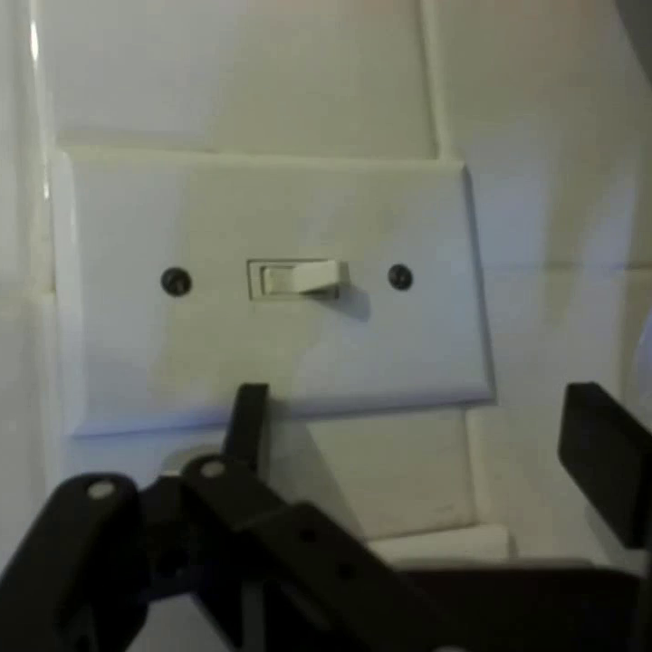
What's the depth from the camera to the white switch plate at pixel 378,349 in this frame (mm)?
178
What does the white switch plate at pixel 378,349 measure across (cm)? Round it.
6
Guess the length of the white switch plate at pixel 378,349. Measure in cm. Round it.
11
